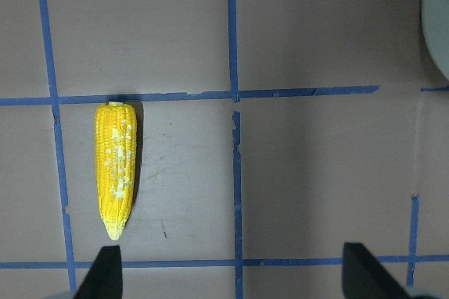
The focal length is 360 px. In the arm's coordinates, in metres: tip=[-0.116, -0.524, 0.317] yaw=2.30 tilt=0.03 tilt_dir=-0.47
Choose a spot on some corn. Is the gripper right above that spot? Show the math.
Corn: at (116, 117)
Where the gripper would land: (218, 136)
Offset right in the image ~ -0.124 m
Offset up in the image ~ 0.032 m
Image right, in the arm's axes = (cos(yaw), sin(yaw)) = (cos(2.30), sin(2.30)) = (-0.666, 0.746)
Image up, in the arm's axes = (-sin(yaw), cos(yaw)) = (-0.746, -0.666)
Move = offset right * image right + offset up * image up = -0.124 * (-0.666, 0.746) + 0.032 * (-0.746, -0.666) = (0.059, -0.114) m
Target = tip + move = (-0.116, -0.524) + (0.059, -0.114) = (-0.057, -0.638) m
Distance to move = sqrt(0.059**2 + (-0.114)**2) = 0.128 m
Lined up (within 0.02 m)? 0.128 >= 0.02, so no
